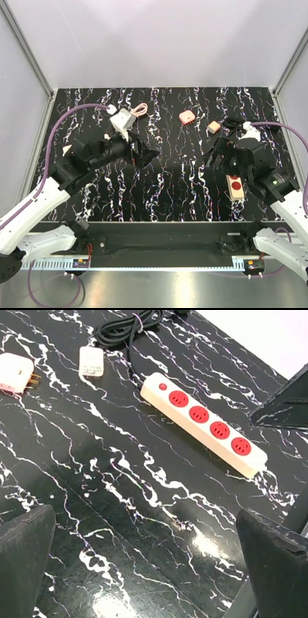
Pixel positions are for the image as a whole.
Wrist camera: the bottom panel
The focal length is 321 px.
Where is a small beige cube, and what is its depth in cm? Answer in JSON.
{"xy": [92, 361], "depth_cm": 55.7}
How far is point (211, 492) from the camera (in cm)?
51.9
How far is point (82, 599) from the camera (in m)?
0.403
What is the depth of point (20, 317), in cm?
59.5
